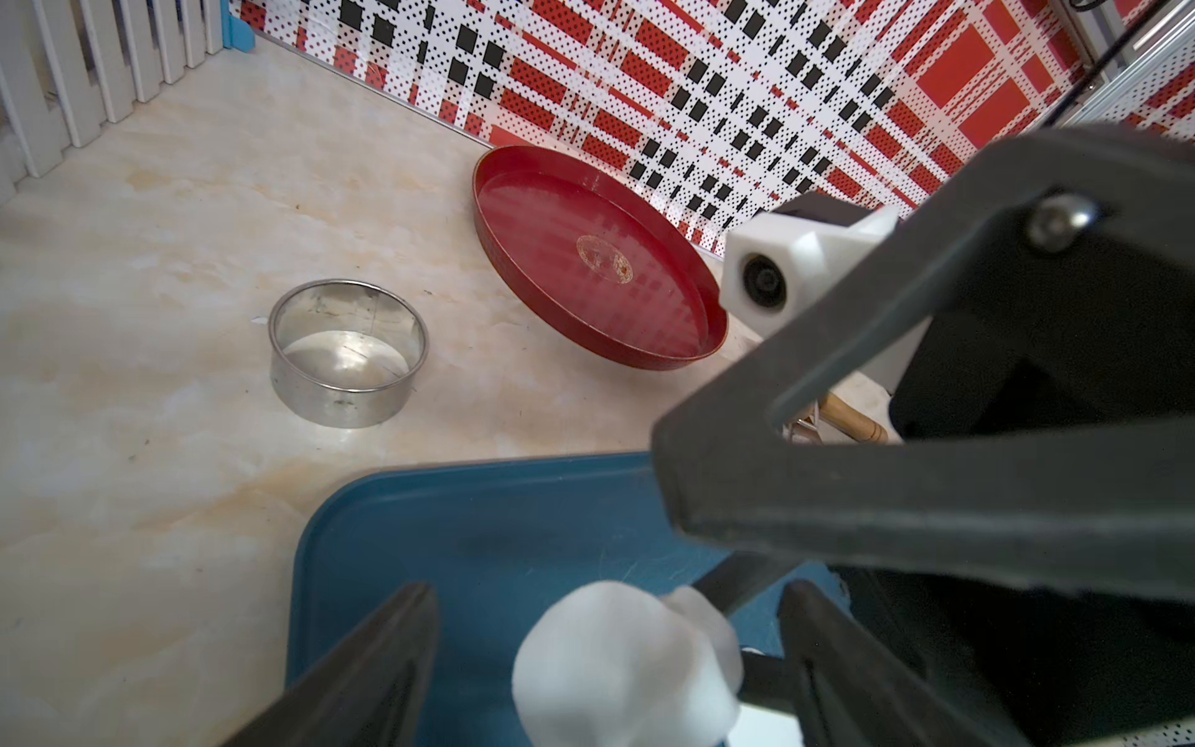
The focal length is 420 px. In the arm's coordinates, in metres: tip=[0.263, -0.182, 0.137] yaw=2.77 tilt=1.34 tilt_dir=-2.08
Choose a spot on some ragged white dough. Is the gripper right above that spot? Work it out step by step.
Ragged white dough: at (628, 662)
Spot straight below the gripper: (591, 614)
Gap right in the image ≈ 0.006 m
Gap up in the image ≈ -0.010 m
Image right, in the arm's axes = (cos(yaw), sin(yaw)) = (cos(2.77), sin(2.77)) = (-0.932, 0.363)
Image up, in the arm's axes = (-sin(yaw), cos(yaw)) = (-0.363, -0.932)
Move = gap right · image right + gap up · image up = 0.006 · (-0.932, 0.363) + (-0.010) · (-0.363, -0.932) = (-0.002, 0.011) m
Target = tip + move = (0.263, -0.182) + (-0.002, 0.011) = (0.261, -0.171) m
Length of the move = √((-0.002)² + 0.011²) = 0.011 m
Lined up (within 0.02 m)? 0.011 < 0.02, so yes
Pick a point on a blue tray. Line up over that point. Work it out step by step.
Blue tray: at (508, 533)
Spot straight below the gripper: (591, 614)
Gap right in the image ≈ 0.011 m, ignoring height (the point only appears left of the landing spot because of the viewpoint)
Gap up in the image ≈ 0.071 m
Image right, in the arm's axes = (cos(yaw), sin(yaw)) = (cos(2.77), sin(2.77)) = (-0.932, 0.363)
Image up, in the arm's axes = (-sin(yaw), cos(yaw)) = (-0.363, -0.932)
Move = gap right · image right + gap up · image up = 0.011 · (-0.932, 0.363) + 0.071 · (-0.363, -0.932) = (-0.036, -0.062) m
Target = tip + move = (0.263, -0.182) + (-0.036, -0.062) = (0.227, -0.244) m
Length of the move = √((-0.036)² + (-0.062)²) = 0.072 m
Lined up before the move (within 0.02 m)? 0.072 ≥ 0.02, so no
